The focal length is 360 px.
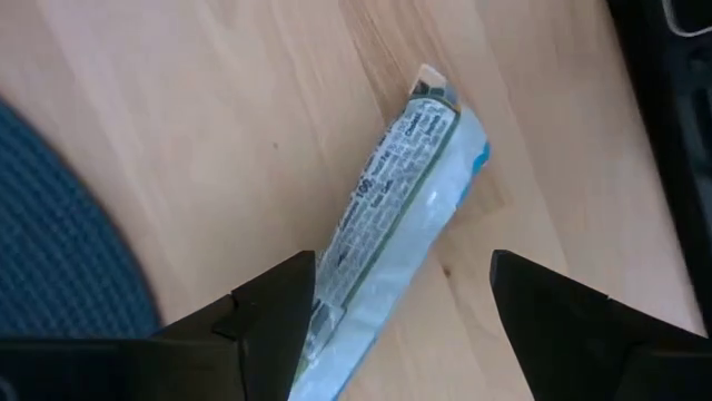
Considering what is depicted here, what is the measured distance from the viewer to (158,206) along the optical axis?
13.1 cm

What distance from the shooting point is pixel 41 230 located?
0.420 feet

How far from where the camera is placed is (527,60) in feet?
0.44

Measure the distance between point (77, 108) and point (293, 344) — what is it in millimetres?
114

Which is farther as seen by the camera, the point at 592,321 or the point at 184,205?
the point at 184,205

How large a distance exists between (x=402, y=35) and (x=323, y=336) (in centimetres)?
10.9

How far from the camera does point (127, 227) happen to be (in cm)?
13.1

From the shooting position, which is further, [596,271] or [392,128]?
[596,271]

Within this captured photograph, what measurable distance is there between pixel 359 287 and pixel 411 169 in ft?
0.14

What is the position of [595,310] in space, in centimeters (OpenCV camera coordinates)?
(4.4, 2.0, 6.7)

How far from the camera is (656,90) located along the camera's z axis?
134 millimetres

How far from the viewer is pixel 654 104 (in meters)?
0.14

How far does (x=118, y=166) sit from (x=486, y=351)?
0.517 ft

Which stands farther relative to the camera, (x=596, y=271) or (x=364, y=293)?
(x=596, y=271)

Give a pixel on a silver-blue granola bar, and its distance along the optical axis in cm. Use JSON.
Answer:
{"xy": [396, 212], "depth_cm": 11.9}

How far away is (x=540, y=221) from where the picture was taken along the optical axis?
14.2 cm

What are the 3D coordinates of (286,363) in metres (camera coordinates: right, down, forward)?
(-0.017, 0.037, 0.084)

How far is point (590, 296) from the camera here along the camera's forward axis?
0.07 meters
